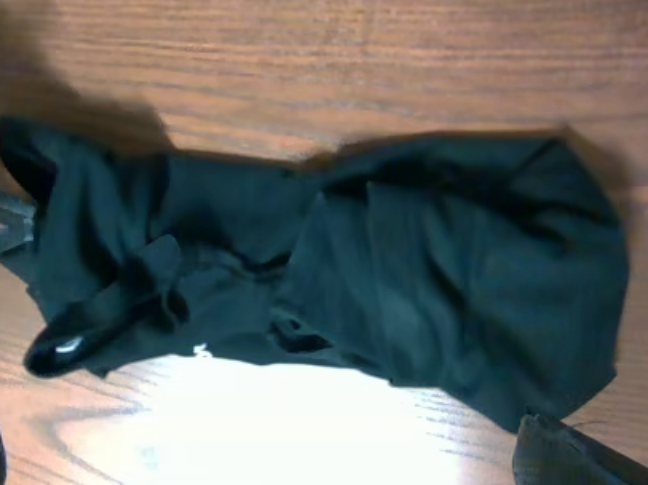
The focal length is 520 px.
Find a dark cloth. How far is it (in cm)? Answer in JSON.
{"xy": [417, 267], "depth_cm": 29.6}
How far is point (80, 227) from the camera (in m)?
0.347
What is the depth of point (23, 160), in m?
0.371
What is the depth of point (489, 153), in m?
0.306
